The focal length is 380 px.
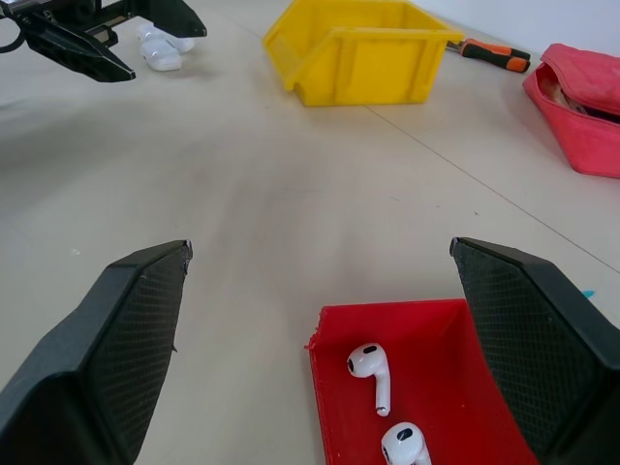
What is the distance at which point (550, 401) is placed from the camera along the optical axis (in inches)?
2.52

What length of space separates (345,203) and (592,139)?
26.2cm

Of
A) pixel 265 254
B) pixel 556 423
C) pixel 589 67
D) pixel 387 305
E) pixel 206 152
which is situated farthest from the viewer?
pixel 589 67

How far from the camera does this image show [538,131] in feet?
1.41

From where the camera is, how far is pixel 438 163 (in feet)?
1.17

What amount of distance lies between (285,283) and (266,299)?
1.7 centimetres

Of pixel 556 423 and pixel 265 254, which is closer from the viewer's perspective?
pixel 556 423

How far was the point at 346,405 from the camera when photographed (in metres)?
0.18

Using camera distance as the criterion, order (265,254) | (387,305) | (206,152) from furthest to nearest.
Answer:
(206,152) → (265,254) → (387,305)

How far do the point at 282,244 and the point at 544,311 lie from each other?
19.6cm

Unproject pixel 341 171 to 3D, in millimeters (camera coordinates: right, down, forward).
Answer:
(31, -50, 324)

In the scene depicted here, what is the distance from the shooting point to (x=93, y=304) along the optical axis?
6.4 cm

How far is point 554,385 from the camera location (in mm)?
63

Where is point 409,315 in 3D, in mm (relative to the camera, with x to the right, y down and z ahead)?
(51, 41, 187)

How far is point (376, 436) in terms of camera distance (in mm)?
175

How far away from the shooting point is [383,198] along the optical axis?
30.6 centimetres

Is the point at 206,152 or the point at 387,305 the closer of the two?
the point at 387,305

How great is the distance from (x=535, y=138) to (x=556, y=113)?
0.099ft

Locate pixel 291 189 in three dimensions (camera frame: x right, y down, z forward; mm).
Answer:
(-10, -32, 296)

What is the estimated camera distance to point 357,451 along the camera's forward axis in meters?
0.17

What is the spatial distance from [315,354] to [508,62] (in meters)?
0.56

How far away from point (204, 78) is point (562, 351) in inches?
17.03

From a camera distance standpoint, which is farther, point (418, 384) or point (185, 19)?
point (185, 19)
